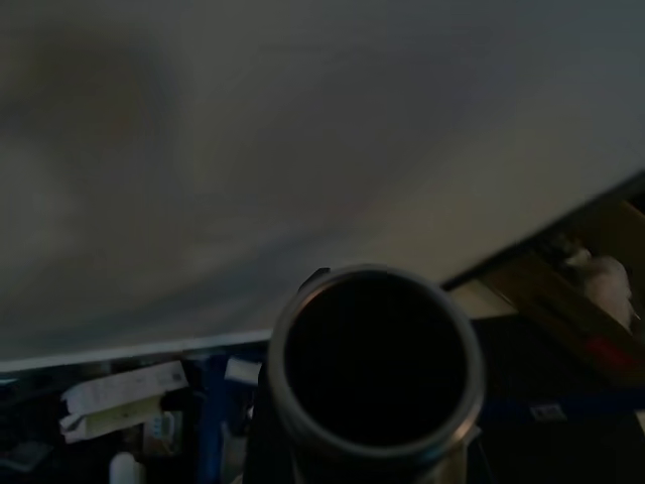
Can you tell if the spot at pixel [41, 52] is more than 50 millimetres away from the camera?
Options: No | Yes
Yes
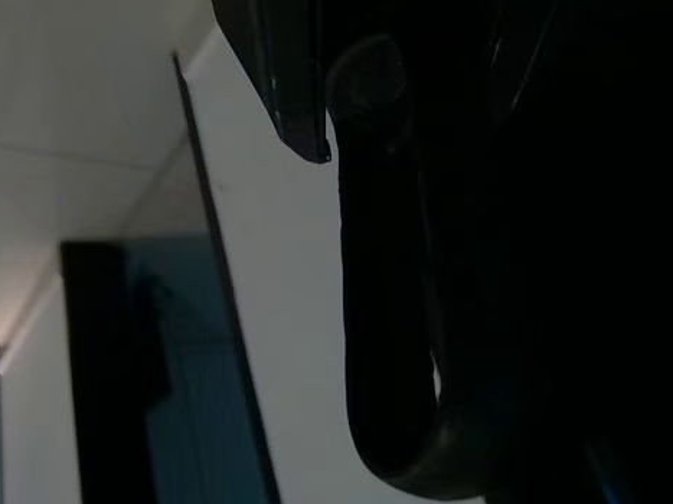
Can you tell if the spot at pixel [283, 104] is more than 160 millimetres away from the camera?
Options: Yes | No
No
